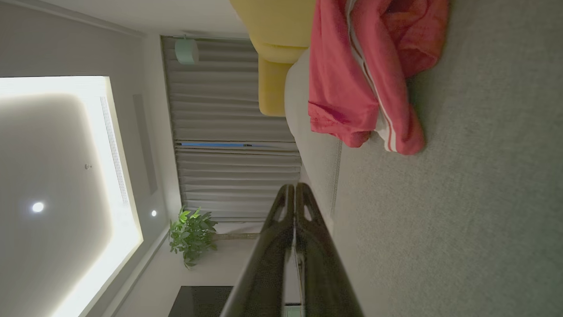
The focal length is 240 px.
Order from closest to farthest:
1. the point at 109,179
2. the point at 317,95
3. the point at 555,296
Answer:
the point at 555,296 < the point at 317,95 < the point at 109,179

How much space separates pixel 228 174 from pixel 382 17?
12.794 ft

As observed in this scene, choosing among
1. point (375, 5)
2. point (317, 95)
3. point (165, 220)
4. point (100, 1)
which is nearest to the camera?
point (375, 5)

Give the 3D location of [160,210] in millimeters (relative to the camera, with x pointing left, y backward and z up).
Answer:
(1957, -3869, -849)

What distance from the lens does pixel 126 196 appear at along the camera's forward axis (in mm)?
3036

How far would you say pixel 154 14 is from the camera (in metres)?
2.153

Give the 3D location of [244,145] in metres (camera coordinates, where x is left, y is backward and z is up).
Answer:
(0.584, -3.789, 0.197)

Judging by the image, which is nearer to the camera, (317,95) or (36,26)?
(317,95)

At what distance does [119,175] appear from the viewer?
2.965m

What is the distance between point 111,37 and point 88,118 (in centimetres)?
95.3

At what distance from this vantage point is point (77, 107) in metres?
2.462

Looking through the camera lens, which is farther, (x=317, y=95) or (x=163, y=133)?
(x=163, y=133)

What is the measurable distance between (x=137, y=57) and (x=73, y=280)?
107.18 inches

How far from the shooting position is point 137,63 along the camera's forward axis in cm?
324.7

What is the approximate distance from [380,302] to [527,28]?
236mm

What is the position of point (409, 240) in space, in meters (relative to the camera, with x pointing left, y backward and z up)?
(-0.103, -0.183, -0.066)

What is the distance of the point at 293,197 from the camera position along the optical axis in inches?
3.60

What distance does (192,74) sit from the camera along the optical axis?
347.3 centimetres

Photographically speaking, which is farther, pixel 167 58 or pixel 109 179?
pixel 167 58

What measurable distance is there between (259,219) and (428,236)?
4128 millimetres

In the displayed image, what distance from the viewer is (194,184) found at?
3.973 meters

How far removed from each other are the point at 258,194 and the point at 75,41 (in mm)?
2896

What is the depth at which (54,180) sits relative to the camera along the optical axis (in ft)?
7.225
